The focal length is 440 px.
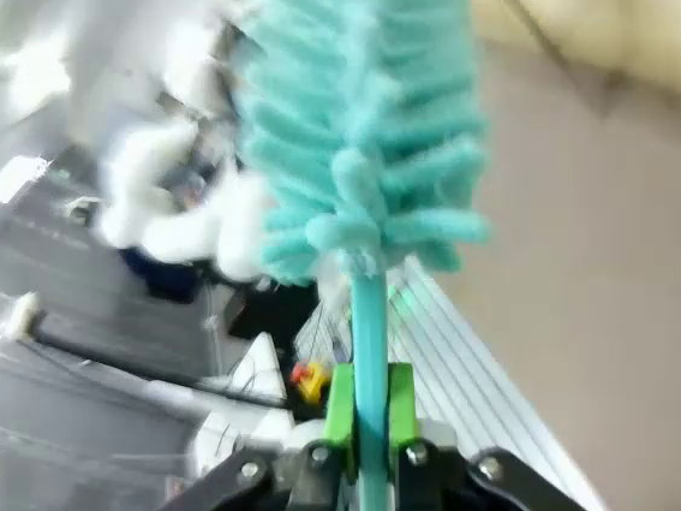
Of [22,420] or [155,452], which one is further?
[155,452]

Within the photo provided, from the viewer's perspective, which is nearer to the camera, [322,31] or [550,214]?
[322,31]

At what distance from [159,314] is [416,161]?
4351 mm

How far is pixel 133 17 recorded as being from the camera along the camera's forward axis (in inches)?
177.58

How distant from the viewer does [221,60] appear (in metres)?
0.73

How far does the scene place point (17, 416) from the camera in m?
2.34

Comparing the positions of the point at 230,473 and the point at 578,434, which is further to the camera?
the point at 578,434

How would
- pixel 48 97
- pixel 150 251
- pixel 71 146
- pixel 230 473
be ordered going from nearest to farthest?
1. pixel 230 473
2. pixel 150 251
3. pixel 48 97
4. pixel 71 146

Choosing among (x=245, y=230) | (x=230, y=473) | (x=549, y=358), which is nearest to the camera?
(x=230, y=473)

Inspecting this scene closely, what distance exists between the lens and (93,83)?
477.3 cm

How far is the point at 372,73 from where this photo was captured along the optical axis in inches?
3.76

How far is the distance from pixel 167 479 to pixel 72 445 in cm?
78.1

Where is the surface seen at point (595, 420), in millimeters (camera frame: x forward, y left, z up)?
(400, -283, -181)

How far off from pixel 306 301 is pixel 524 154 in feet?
6.50

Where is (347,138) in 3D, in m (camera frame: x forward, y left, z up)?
(0.099, -0.002, 0.027)

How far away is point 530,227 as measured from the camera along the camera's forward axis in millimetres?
588

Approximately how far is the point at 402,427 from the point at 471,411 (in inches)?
25.74

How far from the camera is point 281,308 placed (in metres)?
2.45

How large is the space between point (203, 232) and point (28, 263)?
3.57 meters

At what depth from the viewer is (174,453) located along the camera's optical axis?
10.123 ft

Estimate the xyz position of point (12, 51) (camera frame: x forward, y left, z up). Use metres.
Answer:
(2.230, 2.375, 1.499)

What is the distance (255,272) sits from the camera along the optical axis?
86.1 cm

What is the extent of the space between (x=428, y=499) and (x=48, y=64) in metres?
4.32
